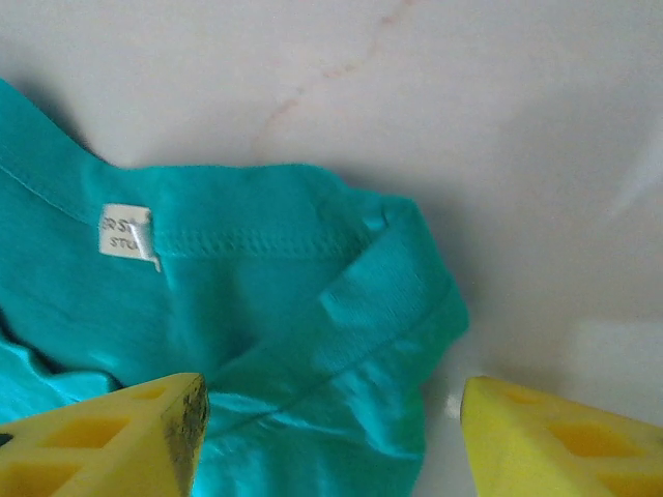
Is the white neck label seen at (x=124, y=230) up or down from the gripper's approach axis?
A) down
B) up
B
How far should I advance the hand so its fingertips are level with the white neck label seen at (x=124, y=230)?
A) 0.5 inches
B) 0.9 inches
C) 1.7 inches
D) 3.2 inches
C
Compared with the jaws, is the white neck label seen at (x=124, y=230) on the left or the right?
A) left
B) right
A
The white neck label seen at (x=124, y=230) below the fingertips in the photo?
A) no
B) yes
A
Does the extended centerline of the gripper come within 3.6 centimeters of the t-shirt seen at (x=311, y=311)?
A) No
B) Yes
B
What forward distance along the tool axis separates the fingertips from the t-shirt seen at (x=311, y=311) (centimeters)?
0.9 centimeters
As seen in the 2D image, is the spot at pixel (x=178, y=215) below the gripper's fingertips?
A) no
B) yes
A
